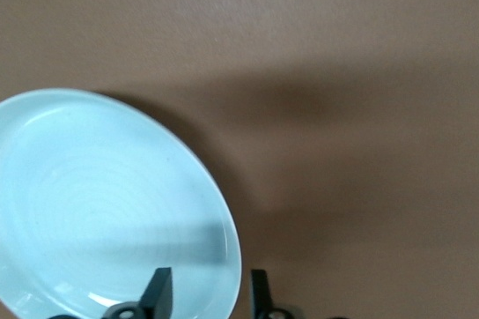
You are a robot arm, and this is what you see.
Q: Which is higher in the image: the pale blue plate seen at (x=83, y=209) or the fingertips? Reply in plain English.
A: In the image, the pale blue plate seen at (x=83, y=209) appears higher than the fingertips.
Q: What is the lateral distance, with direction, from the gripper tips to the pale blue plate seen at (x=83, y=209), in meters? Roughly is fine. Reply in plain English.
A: The side-to-side move that centers the gripper on the pale blue plate seen at (x=83, y=209) is 0.09 m left.
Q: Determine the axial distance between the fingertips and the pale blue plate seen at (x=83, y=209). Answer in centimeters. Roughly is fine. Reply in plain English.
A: The remaining forward travel before the fingers are even with the pale blue plate seen at (x=83, y=209) is 6 cm.
